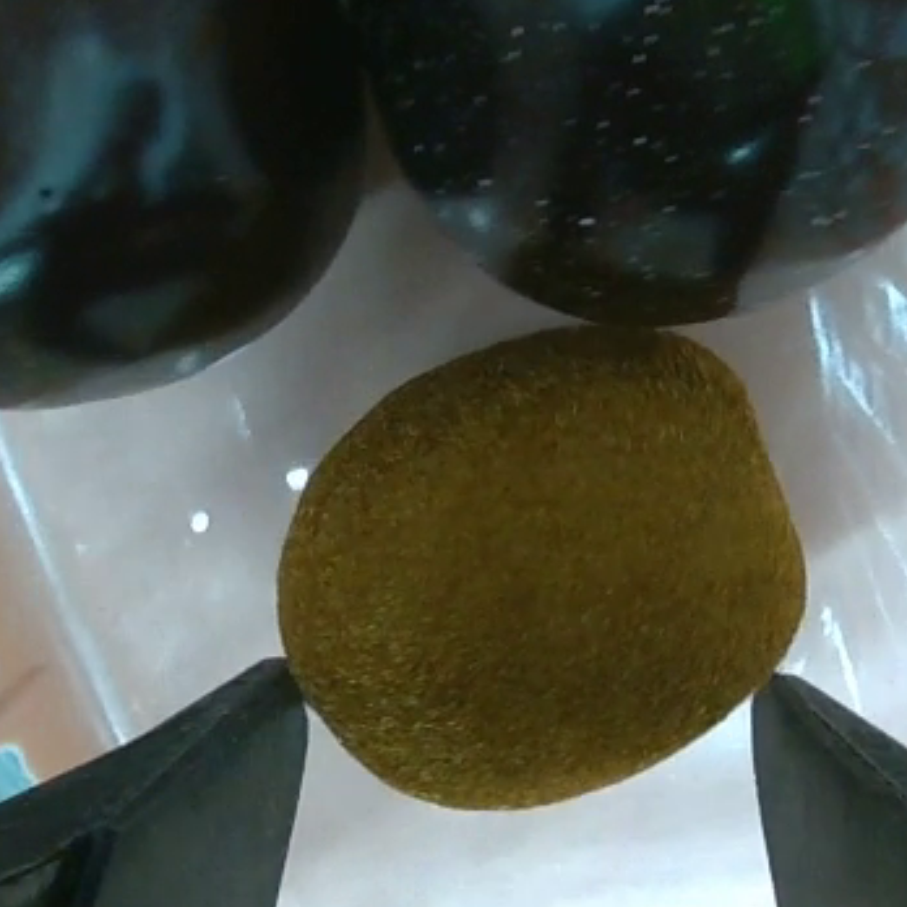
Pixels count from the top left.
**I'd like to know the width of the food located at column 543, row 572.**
6.6 cm

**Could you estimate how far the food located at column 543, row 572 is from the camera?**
12.3 cm

